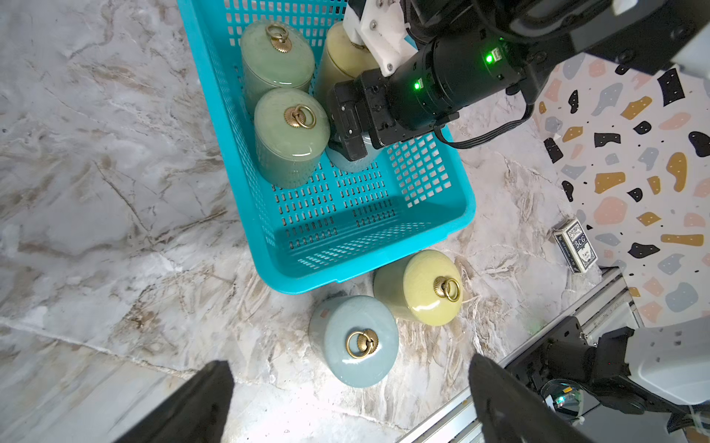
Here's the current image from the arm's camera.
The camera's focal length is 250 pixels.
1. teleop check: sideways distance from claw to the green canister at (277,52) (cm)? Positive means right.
-7.8
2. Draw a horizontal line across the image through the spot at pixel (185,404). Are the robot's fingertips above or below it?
above
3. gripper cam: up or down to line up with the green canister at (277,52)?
up
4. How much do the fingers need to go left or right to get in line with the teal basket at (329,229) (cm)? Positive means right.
-3.0
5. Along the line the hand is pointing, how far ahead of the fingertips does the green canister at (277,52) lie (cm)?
25.0
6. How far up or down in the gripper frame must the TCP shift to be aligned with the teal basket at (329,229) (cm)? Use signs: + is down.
6.7
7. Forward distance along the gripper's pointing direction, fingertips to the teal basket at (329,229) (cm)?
24.2
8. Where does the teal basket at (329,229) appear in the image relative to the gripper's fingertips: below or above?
above
